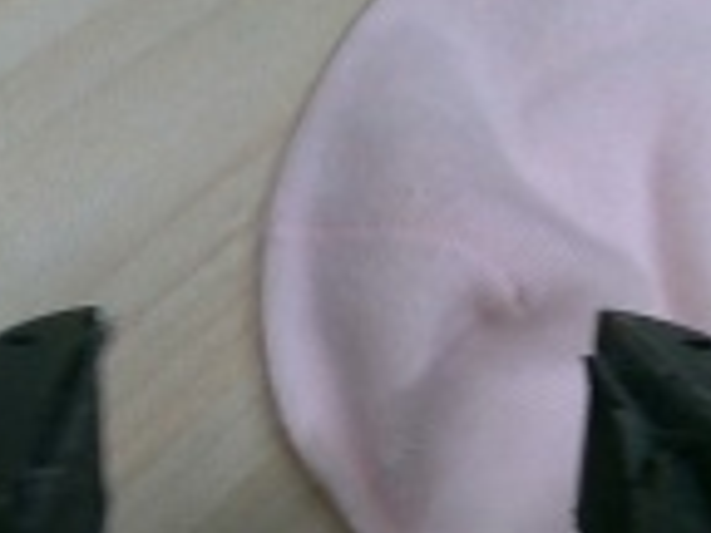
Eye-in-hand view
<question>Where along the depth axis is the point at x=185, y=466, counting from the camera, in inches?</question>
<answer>About 4.9 inches</answer>
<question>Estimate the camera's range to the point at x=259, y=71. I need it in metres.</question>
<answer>About 0.146 metres</answer>
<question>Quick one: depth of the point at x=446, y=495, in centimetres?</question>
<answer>About 13.1 centimetres</answer>
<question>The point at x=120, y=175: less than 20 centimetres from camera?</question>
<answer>Yep</answer>
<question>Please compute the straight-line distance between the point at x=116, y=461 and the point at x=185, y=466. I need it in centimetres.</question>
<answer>About 0.8 centimetres</answer>
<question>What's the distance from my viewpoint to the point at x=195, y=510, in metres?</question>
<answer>About 0.124 metres</answer>
